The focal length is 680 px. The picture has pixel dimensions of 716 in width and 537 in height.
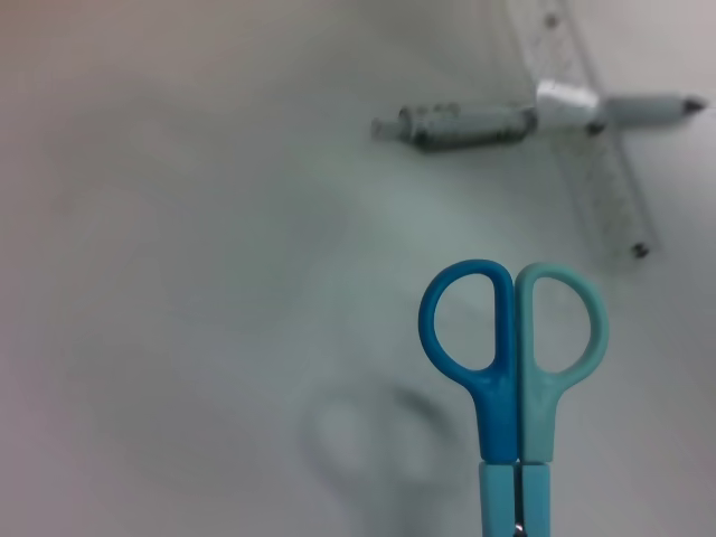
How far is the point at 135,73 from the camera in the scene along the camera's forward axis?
9.01 inches

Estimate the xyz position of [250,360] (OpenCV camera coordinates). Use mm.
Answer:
(-32, 28, 214)

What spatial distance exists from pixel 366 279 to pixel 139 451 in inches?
3.53

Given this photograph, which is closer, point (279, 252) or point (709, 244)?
point (279, 252)

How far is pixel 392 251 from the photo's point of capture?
238mm

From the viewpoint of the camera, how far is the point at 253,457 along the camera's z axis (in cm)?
20.6

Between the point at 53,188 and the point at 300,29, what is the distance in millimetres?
104

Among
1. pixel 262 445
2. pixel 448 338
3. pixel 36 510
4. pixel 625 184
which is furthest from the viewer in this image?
pixel 625 184

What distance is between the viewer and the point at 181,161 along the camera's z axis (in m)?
0.225

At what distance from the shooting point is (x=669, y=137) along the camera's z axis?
0.288 meters

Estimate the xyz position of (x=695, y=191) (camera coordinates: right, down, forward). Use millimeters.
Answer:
(142, -33, 284)

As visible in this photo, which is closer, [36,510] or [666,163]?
[36,510]

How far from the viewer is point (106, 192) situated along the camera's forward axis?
216 mm

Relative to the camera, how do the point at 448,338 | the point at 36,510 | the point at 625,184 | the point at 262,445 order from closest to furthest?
the point at 36,510
the point at 262,445
the point at 448,338
the point at 625,184

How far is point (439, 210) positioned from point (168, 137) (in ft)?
0.319

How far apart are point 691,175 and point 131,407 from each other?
0.777 ft

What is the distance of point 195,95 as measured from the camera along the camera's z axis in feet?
0.763

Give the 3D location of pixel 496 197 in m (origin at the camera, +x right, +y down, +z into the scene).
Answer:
(0.055, -0.028, 0.256)

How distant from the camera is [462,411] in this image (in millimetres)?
230

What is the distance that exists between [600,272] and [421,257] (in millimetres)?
73

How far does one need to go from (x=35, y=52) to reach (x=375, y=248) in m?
0.128

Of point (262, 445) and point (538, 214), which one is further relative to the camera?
point (538, 214)

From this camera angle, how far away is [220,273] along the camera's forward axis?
0.219 meters
